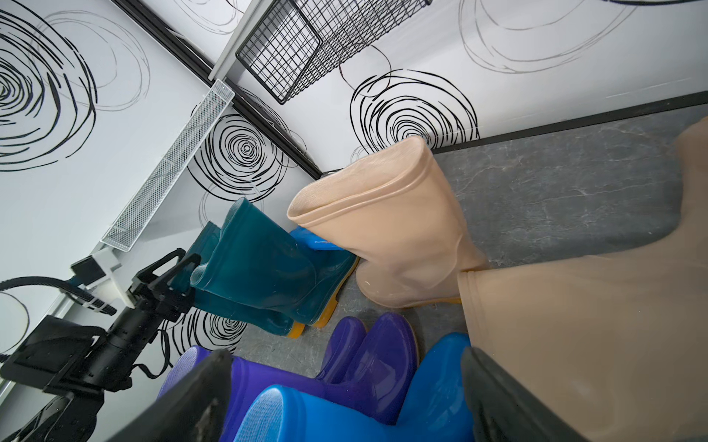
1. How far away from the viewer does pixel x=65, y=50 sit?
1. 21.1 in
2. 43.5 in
1
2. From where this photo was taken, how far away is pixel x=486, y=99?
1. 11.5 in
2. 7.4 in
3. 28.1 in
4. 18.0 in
4
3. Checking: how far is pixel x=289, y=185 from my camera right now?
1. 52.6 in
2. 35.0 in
2
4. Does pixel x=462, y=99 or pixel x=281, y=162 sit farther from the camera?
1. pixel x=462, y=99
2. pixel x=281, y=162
2
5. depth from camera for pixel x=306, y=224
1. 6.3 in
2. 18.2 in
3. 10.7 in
3
